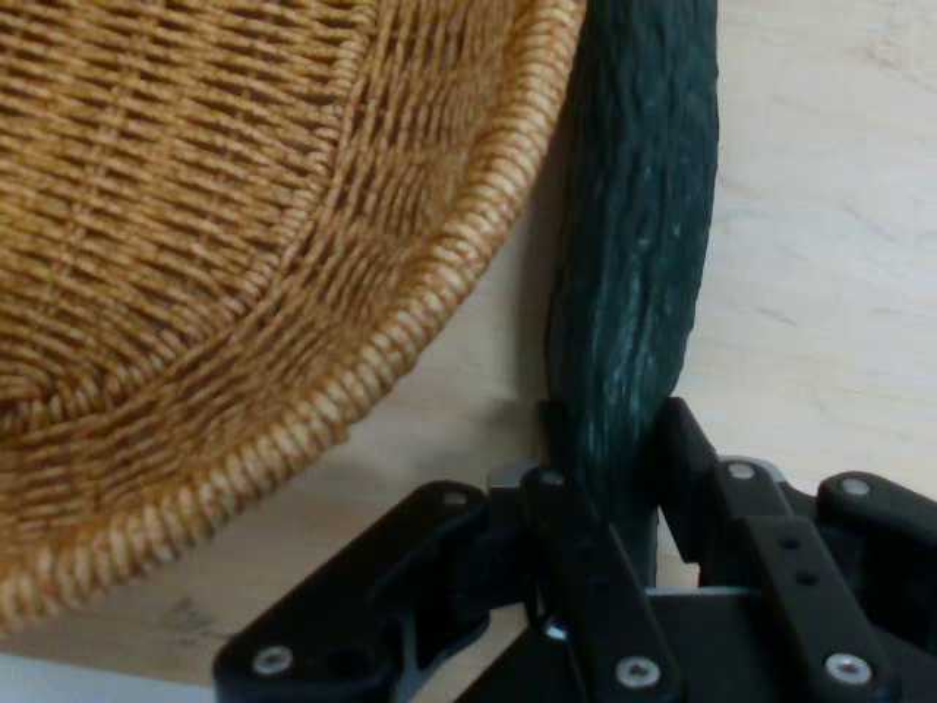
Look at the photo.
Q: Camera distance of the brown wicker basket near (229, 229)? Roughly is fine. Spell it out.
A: Twenty-one centimetres
